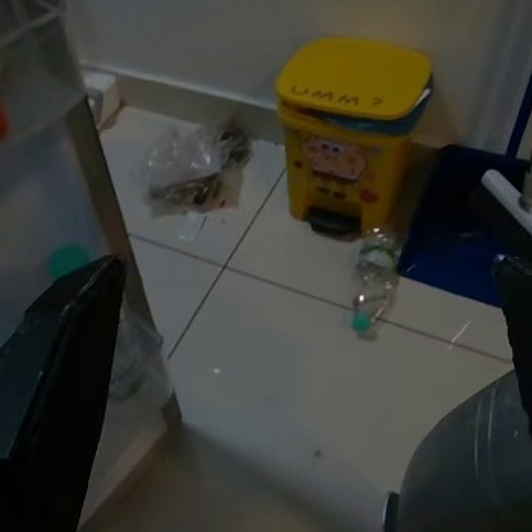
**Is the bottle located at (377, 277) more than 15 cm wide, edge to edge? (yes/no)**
No

